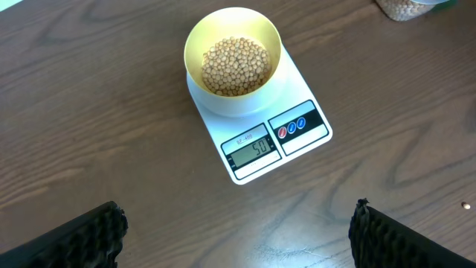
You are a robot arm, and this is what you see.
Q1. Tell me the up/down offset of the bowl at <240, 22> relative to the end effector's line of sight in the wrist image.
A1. Should be 6.5 cm up.

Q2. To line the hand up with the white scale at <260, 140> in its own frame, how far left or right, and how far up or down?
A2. It's 2.9 cm right and 8.0 cm down in the gripper's frame.

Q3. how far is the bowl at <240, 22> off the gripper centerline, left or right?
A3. Just about 0.1 cm right.

